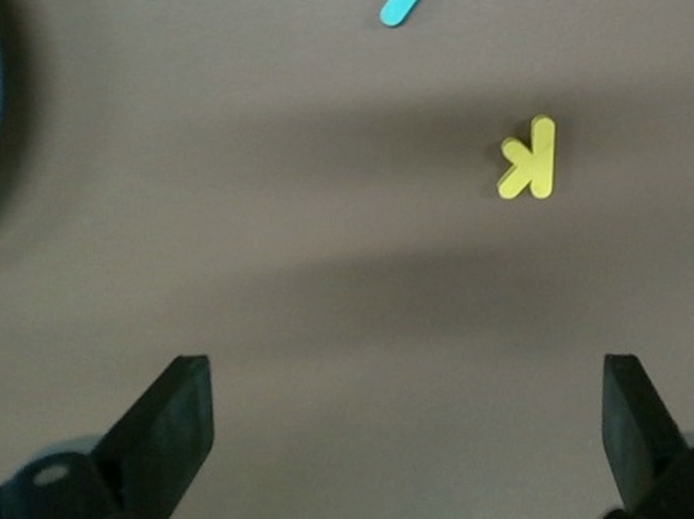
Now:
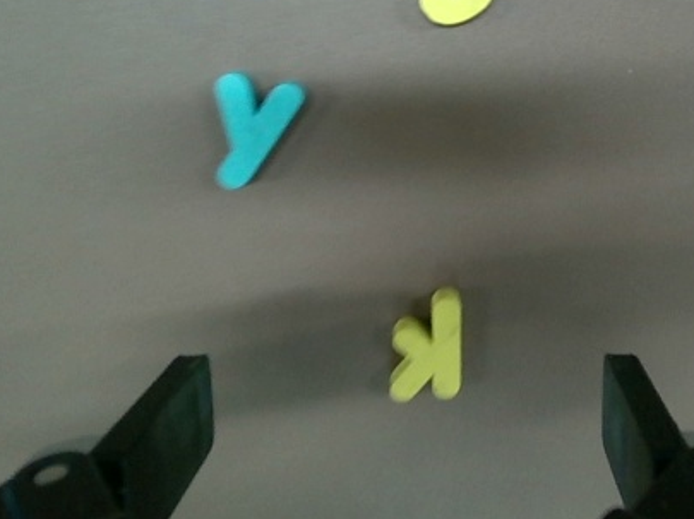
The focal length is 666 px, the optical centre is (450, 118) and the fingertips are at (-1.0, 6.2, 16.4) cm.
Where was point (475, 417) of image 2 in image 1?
[561, 218]
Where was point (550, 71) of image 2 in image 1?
out of view
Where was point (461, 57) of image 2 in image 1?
out of view
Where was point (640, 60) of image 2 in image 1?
out of view
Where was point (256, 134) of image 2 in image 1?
out of view
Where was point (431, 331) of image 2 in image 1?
[531, 146]
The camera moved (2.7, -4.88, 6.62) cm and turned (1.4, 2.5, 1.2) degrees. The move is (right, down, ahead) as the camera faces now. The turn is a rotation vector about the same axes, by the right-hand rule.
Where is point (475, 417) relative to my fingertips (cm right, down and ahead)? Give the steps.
In image 1: (561, 218)
Lens distortion: small
Without the rotation = (561, 218) rotated by (-1.4, -2.5, -1.2) degrees = (534, 232)
Disparity in y = 232 − 417 = -185 px
Pixels from centre = 232 − 118 = 114 px
Depth = (focal length × move down − pixels from centre × move ahead) / disparity = (666 × (-4.88) − 114 × 6.62) / (-185) = (-3250.08 − 754.68) / (-185) = -4004.76 / (-185) = 21.6 cm
Right of the camera = (x − centre x) × depth / focal length = (475 − 450) × 21.6 / 666 = 0.8 cm
Down from the camera = (y − centre y) × depth / focal length = (417 − 118) × 21.6 / 666 = 9.7 cm
Offset = (right, down, depth) − fingertips = (0.8, 9.7, 21.6) − (-1.0, 6.2, 16.4) = (1.8, 3.5, 5.2) cm
Would the fingertips close on that exact spot? no
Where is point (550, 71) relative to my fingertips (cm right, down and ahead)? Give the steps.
In image 1: out of view, so can't triangulate
Depth by eye ≈ 19.9 cm
Right of the camera = (x − centre x) × depth / focal length = (550 − 450) × 19.9 / 666 = 3.0 cm
Down from the camera = (y − centre y) × depth / focal length = (71 − 118) × 19.9 / 666 = -1.4 cm
Offset = (right, down, depth) − fingertips = (3.0, -1.4, 19.9) − (-1.0, 6.2, 16.4) = (4.0, -7.6, 3.5) cm
Would the fingertips close on that exact spot? no
